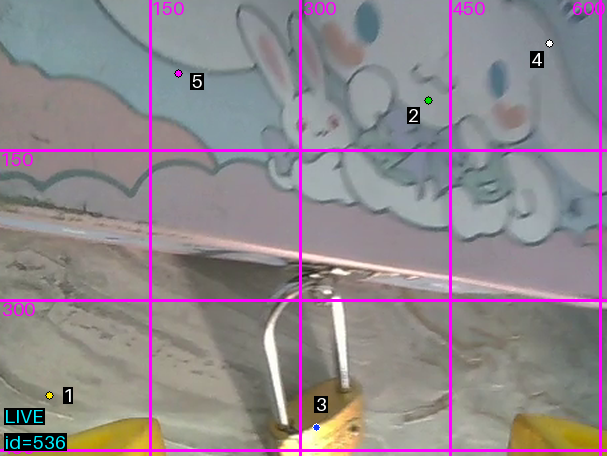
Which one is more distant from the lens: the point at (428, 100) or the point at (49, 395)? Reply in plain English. Farther: the point at (49, 395)
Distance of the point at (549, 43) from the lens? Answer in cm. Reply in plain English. About 12.3 cm.
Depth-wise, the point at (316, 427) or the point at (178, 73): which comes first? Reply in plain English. The point at (178, 73) is in front.
